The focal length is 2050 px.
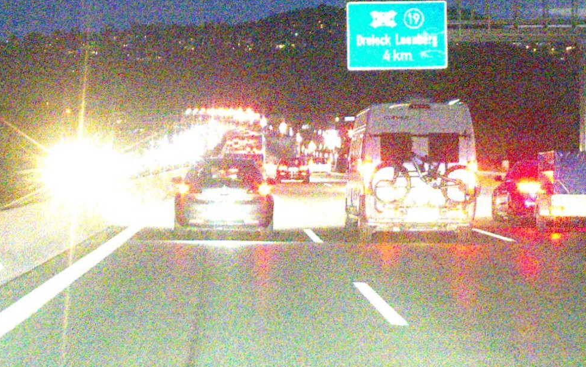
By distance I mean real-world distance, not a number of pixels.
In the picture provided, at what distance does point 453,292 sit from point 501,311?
325 centimetres

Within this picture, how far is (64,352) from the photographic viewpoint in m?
15.9

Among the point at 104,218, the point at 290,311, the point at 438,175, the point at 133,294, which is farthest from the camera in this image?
the point at 104,218

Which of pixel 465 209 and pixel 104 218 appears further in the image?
pixel 104 218

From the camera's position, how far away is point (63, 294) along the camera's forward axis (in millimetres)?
22534

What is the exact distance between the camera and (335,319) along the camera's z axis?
19342 mm

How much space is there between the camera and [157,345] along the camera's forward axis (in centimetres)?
1661

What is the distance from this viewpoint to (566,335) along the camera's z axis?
17.9 meters

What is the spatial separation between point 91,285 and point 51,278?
117cm

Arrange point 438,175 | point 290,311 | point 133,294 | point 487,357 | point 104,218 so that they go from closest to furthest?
point 487,357
point 290,311
point 133,294
point 438,175
point 104,218

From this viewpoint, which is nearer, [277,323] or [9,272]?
[277,323]

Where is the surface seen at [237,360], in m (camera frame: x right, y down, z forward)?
(-0.42, 1.33, 15.45)

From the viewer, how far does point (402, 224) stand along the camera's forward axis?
34617 mm

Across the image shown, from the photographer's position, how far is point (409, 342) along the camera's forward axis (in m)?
17.1

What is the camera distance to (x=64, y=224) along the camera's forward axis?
30857 millimetres

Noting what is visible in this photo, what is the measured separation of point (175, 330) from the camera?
711 inches

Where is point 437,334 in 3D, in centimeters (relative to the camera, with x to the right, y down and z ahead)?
(126, 131, 1790)

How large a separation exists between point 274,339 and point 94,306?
12.1 feet

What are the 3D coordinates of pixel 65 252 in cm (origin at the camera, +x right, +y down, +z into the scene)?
(-324, 98, 2917)

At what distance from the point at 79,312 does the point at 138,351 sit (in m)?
3.68

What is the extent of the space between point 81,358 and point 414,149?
65.3ft

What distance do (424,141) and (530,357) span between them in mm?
19061

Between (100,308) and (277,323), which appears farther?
(100,308)
